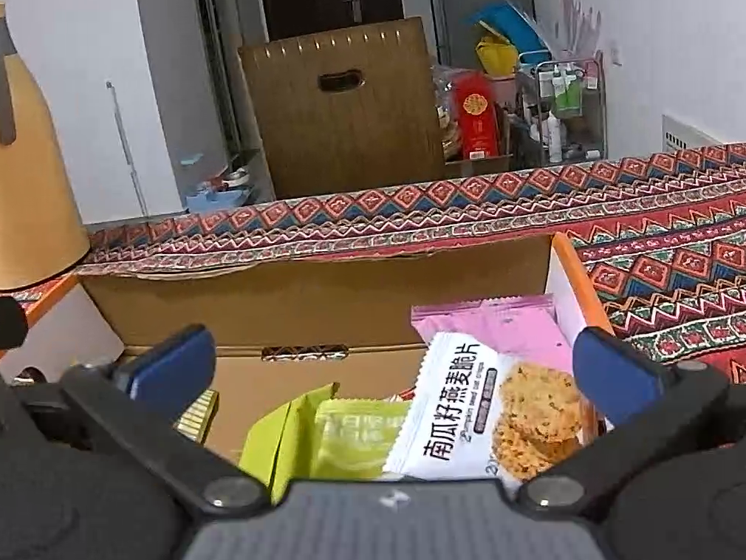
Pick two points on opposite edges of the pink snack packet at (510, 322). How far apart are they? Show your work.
Real size ≈ 7.1 cm
Edge pixels: (425, 305), (563, 334)
Size in pixels = √((563 − 425)² + (334 − 305)²) = 141 px
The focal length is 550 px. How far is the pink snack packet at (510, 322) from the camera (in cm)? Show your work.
Distance = focal length × real size / size in pixels = 550 × 7.1 / 141 = 27.7 cm
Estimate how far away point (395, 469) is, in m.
0.164
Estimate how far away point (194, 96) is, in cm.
308.7
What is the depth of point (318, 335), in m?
0.337
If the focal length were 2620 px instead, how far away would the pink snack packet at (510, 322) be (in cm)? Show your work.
Distance = focal length × real size / size in pixels = 2620 × 7.1 / 141 = 131.9 cm
